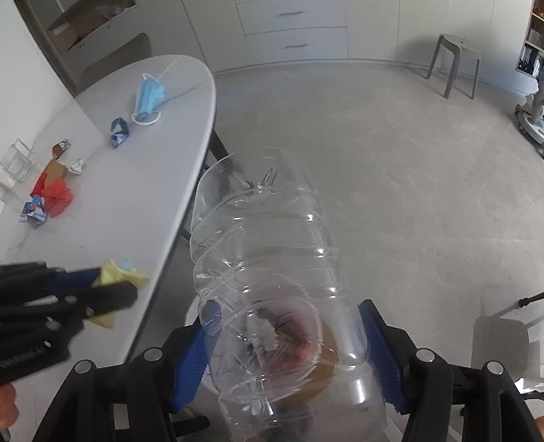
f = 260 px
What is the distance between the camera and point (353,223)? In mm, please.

1042 millimeters

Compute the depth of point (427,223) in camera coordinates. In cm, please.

97.1 centimeters

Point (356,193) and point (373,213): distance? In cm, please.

12.6 centimeters

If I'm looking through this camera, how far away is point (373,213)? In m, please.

1.046 meters

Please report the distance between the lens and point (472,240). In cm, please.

88.2 centimeters

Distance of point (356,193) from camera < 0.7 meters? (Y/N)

N

